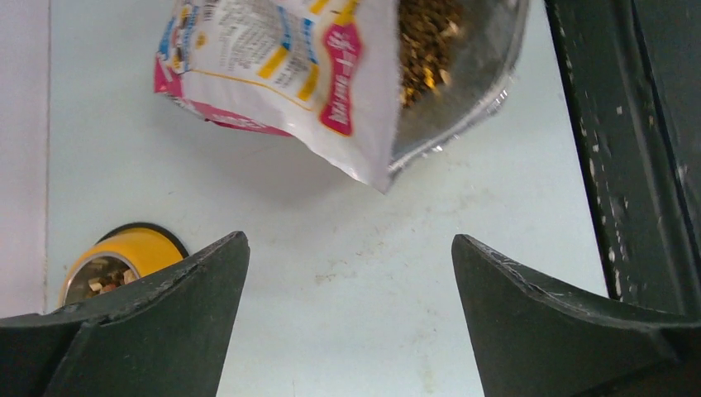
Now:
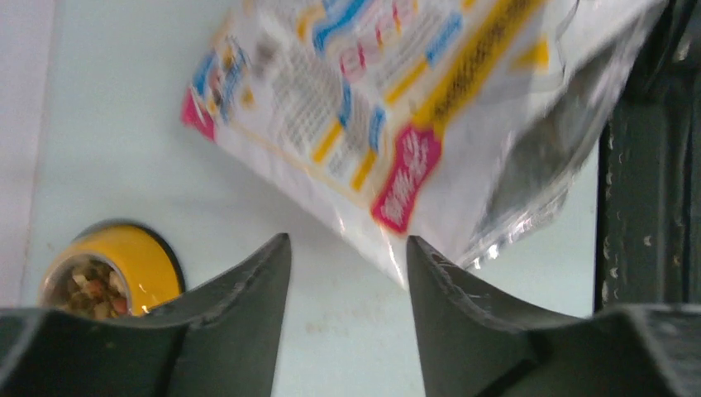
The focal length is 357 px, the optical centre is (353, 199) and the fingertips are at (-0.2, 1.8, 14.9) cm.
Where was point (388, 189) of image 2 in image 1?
[332, 98]
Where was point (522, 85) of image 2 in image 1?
out of view
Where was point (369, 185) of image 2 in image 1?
[315, 98]
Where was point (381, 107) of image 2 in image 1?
[310, 19]
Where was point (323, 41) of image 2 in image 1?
out of view
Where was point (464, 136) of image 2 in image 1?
[370, 14]
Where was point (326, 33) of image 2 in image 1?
out of view
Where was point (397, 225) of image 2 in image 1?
[344, 125]
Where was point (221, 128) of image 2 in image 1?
[184, 78]
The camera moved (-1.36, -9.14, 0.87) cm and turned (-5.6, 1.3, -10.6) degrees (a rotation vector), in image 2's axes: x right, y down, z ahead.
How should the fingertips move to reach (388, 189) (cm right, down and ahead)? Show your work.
Same point in image 1: (332, 98)
Lens distortion: small
Without the rotation = (332, 98) rotated by (5.6, -1.3, 10.6) degrees = (346, 56)
Shift in y = 56 − 189 = -133 px
Pixels from centre = 56 − 199 = -143 px
Depth = (focal length × move down − pixels from centre × move ahead) ÷ shift = (357 × (-9.14) − (-143) × 0.87) ÷ (-133) = (-3262.98 − (-124.41)) ÷ (-133) = -3138.57 ÷ (-133) = 23.6 cm
Right of the camera = (x − centre x) × depth ÷ focal length = (388 − 353) × 23.6 ÷ 357 = 2.3 cm
Down from the camera = (y − centre y) × depth ÷ focal length = (189 − 199) × 23.6 ÷ 357 = -0.7 cm
Offset = (right, down, depth) − fingertips = (2.3, -0.7, 23.6) − (-0.2, 1.8, 14.9) = (2.5, -2.5, 8.7) cm
Between the fingers? no
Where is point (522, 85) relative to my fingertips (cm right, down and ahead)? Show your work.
Same point in image 1: out of view, so can't triangulate
Depth ≈ 17.8 cm
Right of the camera ≈ 8.6 cm
Down from the camera ≈ -5.7 cm
Offset = (right, down, depth) − fingertips = (8.6, -5.7, 17.8) − (-0.2, 1.8, 14.9) = (8.8, -7.5, 2.9) cm
Between the fingers? no
